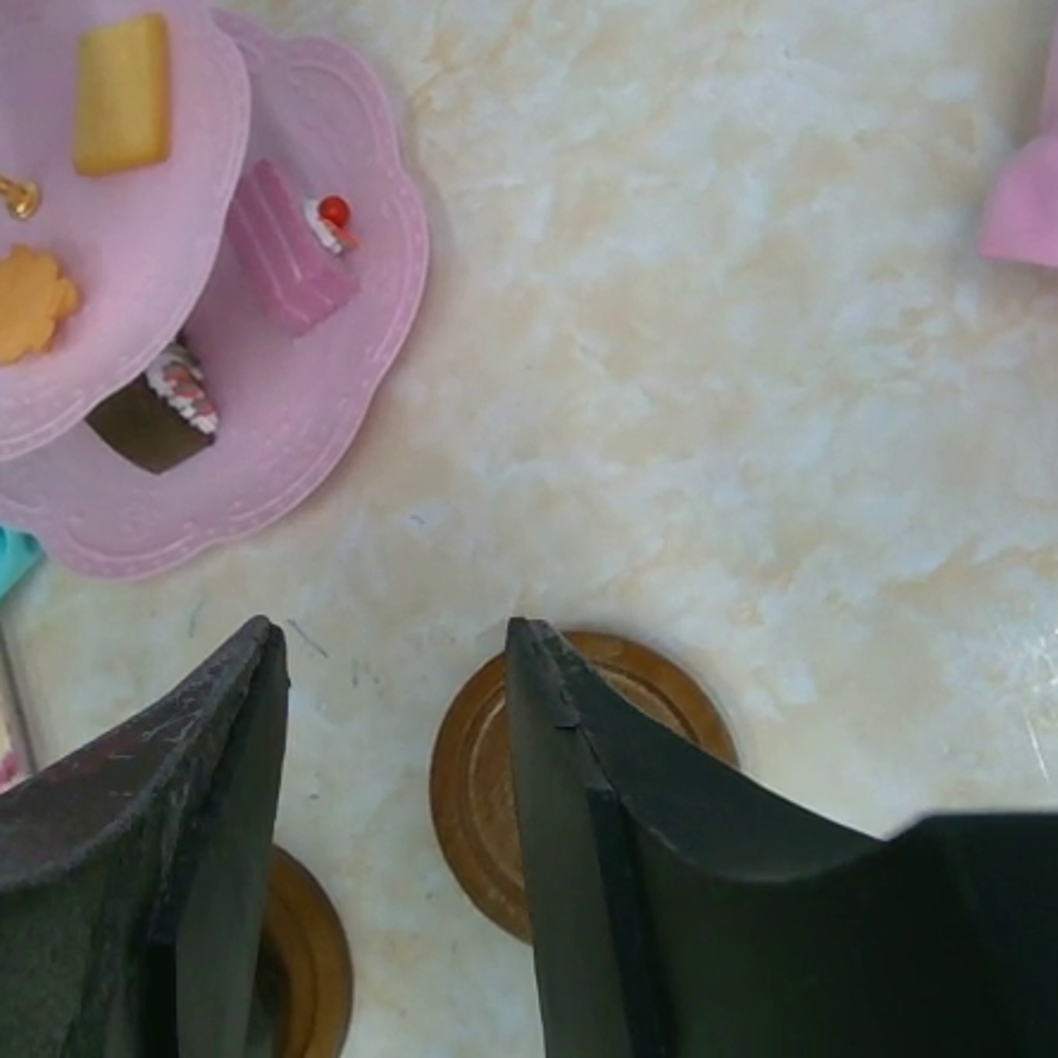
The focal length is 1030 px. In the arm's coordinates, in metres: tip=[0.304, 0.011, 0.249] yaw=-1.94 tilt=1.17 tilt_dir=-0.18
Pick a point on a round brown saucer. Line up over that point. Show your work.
Round brown saucer: at (473, 747)
Where the gripper would land: (684, 715)
Offset right in the picture ≈ -0.075 m
Offset up in the picture ≈ -0.011 m
Picture right, in the arm's axes = (cos(yaw), sin(yaw)) = (cos(-1.94), sin(-1.94)) = (-0.361, -0.933)
Picture up, in the arm's axes = (-sin(yaw), cos(yaw)) = (0.933, -0.361)
Move = offset right * picture right + offset up * picture up = -0.075 * (-0.361, -0.933) + (-0.011) * (0.933, -0.361) = (0.017, 0.074) m
New position = tip + move = (0.304, 0.011) + (0.017, 0.074) = (0.321, 0.085) m
Length of the move = sqrt(0.017^2 + 0.074^2) = 0.076 m
Already lined up (within 0.02 m)? 0.076 >= 0.02, so no
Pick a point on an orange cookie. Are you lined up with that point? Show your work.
Orange cookie: at (22, 296)
Where the gripper would land: (684, 715)
Offset right in the picture ≈ -0.194 m
Offset up in the picture ≈ 0.138 m
Picture right, in the arm's axes = (cos(yaw), sin(yaw)) = (cos(-1.94), sin(-1.94)) = (-0.361, -0.933)
Picture up, in the arm's axes = (-sin(yaw), cos(yaw)) = (0.933, -0.361)
Move = offset right * picture right + offset up * picture up = -0.194 * (-0.361, -0.933) + 0.138 * (0.933, -0.361) = (0.199, 0.131) m
New position = tip + move = (0.304, 0.011) + (0.199, 0.131) = (0.503, 0.142) m
Length of the move = sqrt(0.199^2 + 0.131^2) = 0.238 m
Lined up (within 0.02 m)? 0.238 >= 0.02, so no
